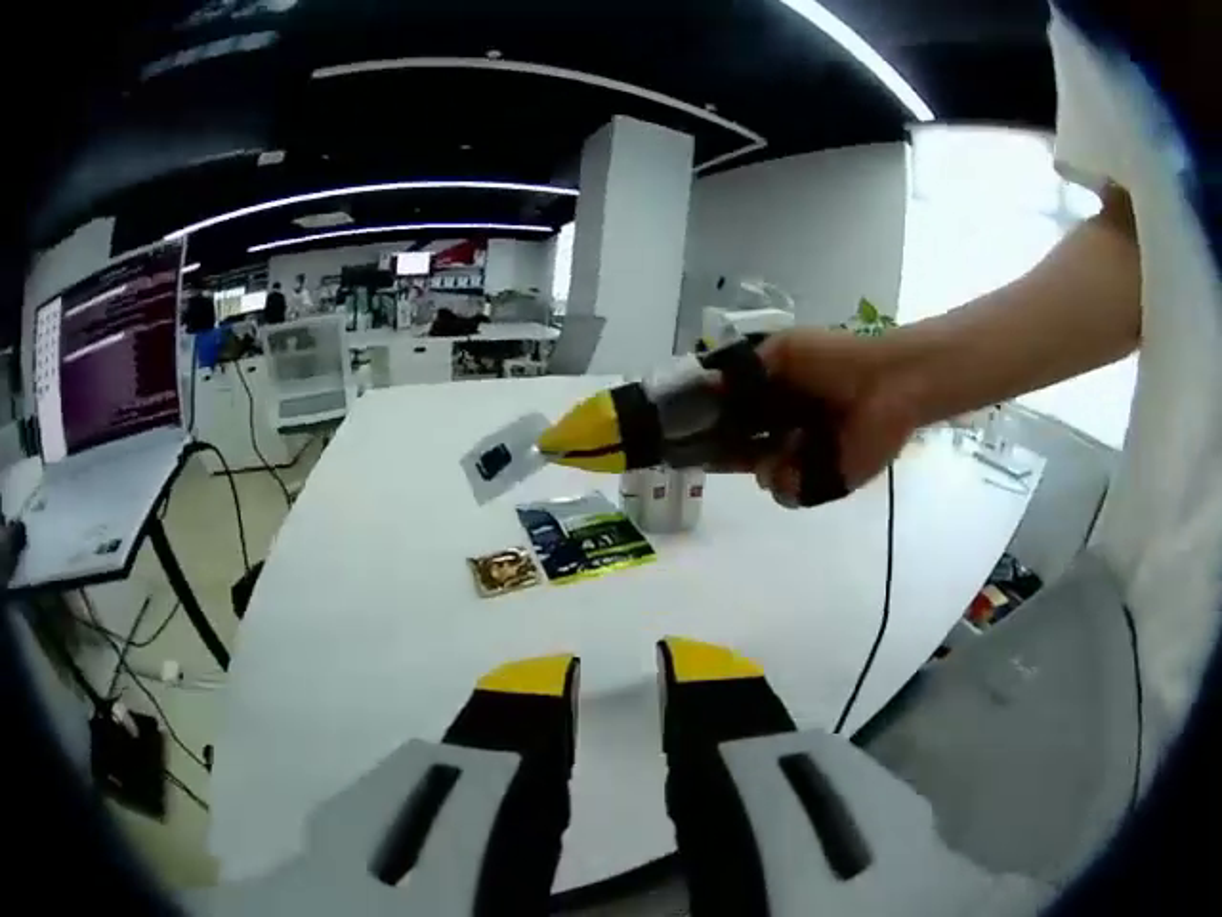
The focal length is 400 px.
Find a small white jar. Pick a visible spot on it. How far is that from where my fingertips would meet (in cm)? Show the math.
Where the fingertips would meet: pixel (609, 614), depth ≈ 12.4 cm
Small white jar: pixel (663, 497), depth ≈ 43.7 cm
Ahead = object depth − fingertip depth = 43.7 − 12.4 = 31.3 cm
Right of the fingertips ≈ 5.2 cm
Down from the fingertips ≈ -0.8 cm
Distance = √(ahead² + right² + down²) = √(31.3² + 5.2² + (-0.8)²) = 31.7 cm
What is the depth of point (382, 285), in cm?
414.2
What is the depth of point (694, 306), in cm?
373.9
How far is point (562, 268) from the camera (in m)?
5.111
